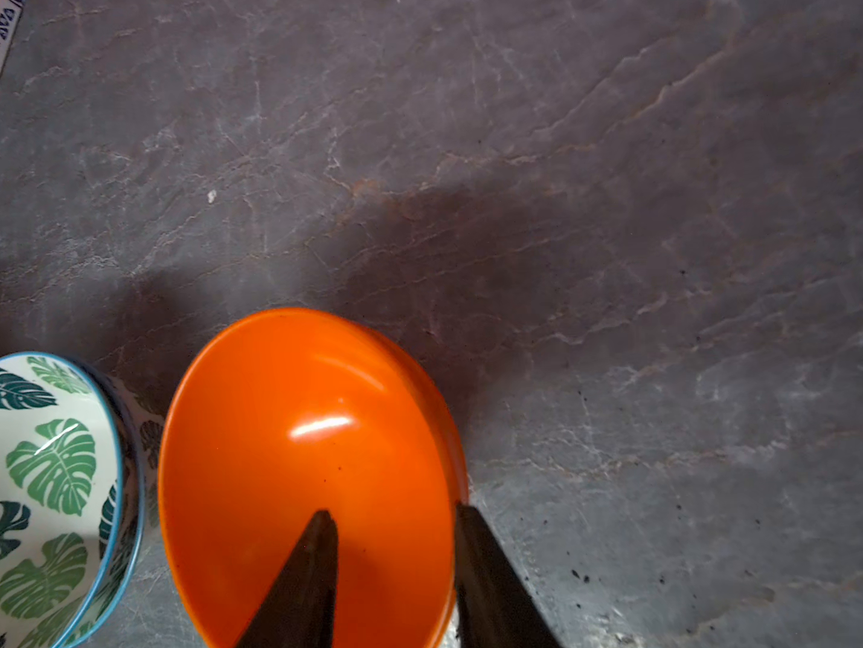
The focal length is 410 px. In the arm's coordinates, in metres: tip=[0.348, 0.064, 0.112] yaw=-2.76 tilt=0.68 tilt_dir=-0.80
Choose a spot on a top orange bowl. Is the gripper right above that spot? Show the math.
Top orange bowl: at (293, 450)
Where the gripper would land: (454, 455)
Gap right in the picture: about -0.061 m
Gap up in the picture: about 0.005 m
Picture right, in the arm's axes = (cos(yaw), sin(yaw)) = (cos(-2.76), sin(-2.76)) = (-0.928, -0.372)
Picture up, in the arm's axes = (-sin(yaw), cos(yaw)) = (0.372, -0.928)
Move = gap right * picture right + gap up * picture up = -0.061 * (-0.928, -0.372) + 0.005 * (0.372, -0.928) = (0.058, 0.018) m
Goal = tip + move = (0.348, 0.064) + (0.058, 0.018) = (0.406, 0.082) m
Length of the move = sqrt(0.058^2 + 0.018^2) = 0.061 m
Lined up (within 0.02 m)? 0.061 >= 0.02, so no
